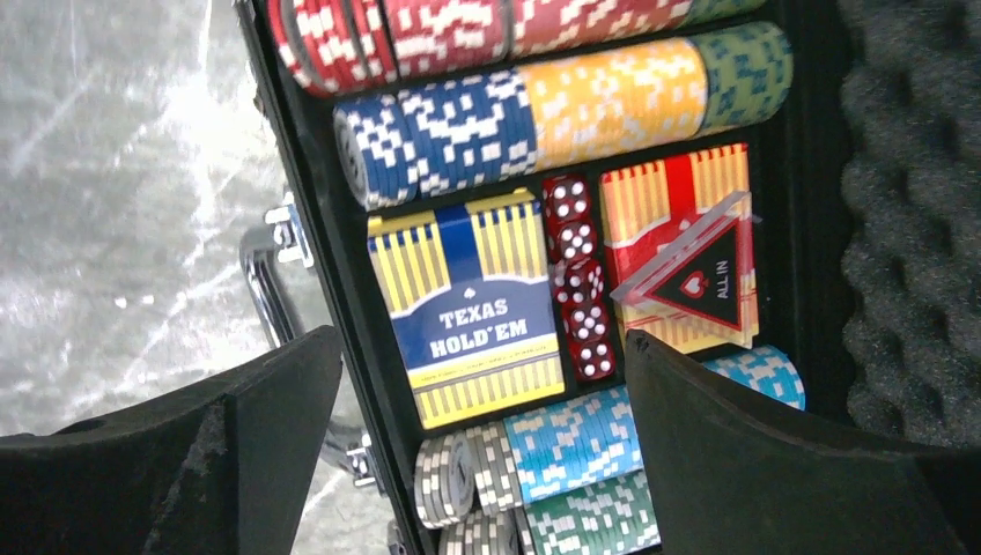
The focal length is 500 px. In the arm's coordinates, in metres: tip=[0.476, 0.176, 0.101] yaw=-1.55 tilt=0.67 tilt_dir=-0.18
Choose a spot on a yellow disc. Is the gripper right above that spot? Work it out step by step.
Yellow disc: pixel (618, 98)
Where the gripper would land: (465, 294)
Gap right in the image ≈ 0.056 m
Gap up in the image ≈ 0.074 m
Image right, in the arm's axes = (cos(yaw), sin(yaw)) = (cos(-1.55), sin(-1.55)) = (0.021, -1.000)
Image up, in the arm's axes = (-sin(yaw), cos(yaw)) = (1.000, 0.021)
Move = gap right · image right + gap up · image up = 0.056 · (0.021, -1.000) + 0.074 · (1.000, 0.021) = (0.075, -0.054) m
Target = tip + move = (0.476, 0.176) + (0.075, -0.054) = (0.551, 0.122) m
Distance to move = √(0.075² + (-0.054)²) = 0.092 m
Lined up (within 0.02 m)? 0.092 ≥ 0.02, so no
